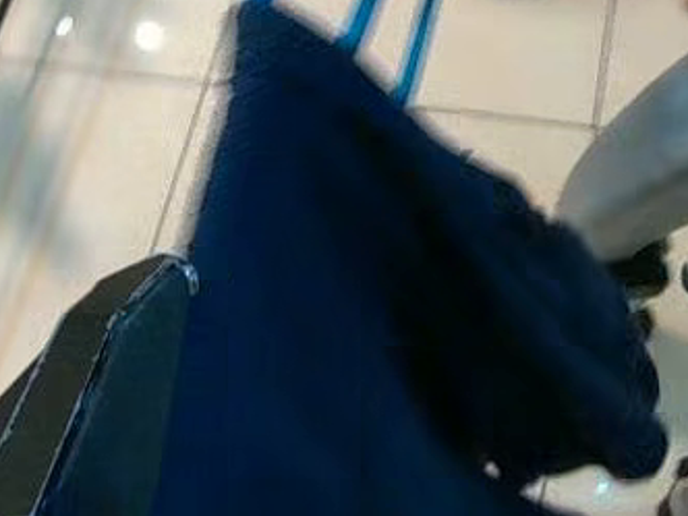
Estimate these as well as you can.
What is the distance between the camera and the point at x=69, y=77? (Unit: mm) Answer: 1171 mm.
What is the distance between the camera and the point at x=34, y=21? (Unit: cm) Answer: 121.8 cm.
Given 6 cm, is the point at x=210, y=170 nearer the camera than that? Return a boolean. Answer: False
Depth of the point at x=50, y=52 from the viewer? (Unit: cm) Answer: 119.1 cm.
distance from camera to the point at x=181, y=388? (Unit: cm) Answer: 10.4 cm.
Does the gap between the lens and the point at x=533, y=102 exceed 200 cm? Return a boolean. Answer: False
